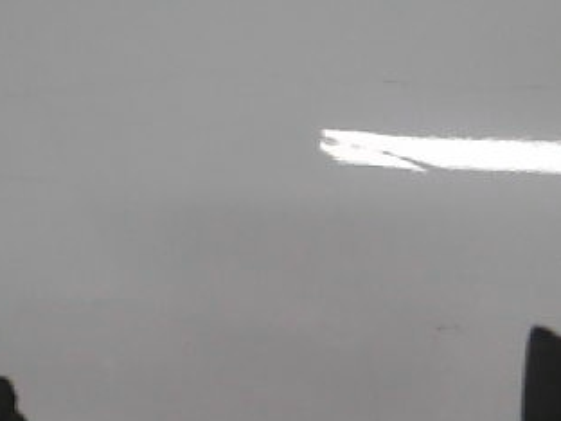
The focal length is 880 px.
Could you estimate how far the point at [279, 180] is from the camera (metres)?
roughly 0.366 metres
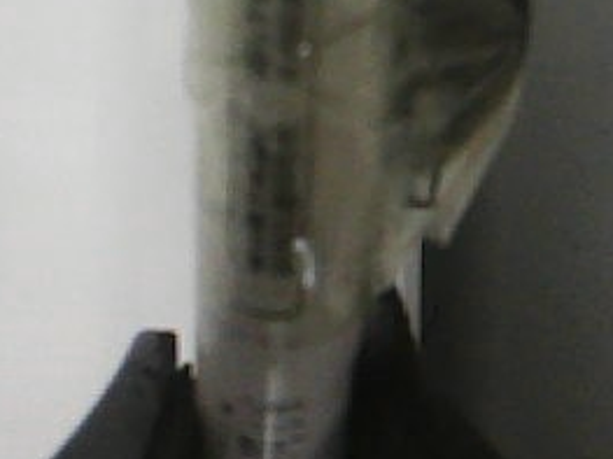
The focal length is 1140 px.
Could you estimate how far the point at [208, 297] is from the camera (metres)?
roughly 0.097 metres
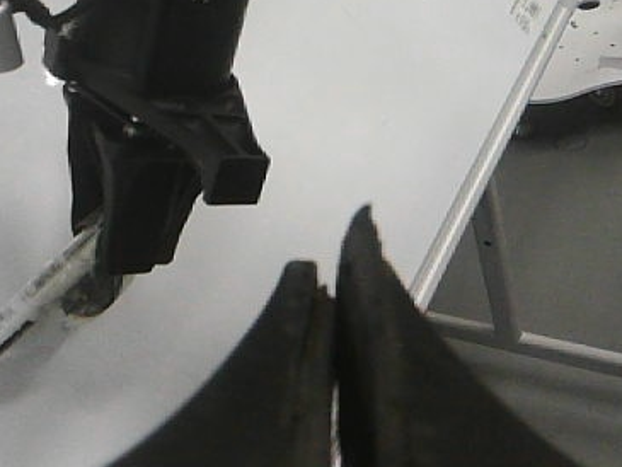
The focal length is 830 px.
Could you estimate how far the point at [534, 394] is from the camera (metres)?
roughly 1.324 metres
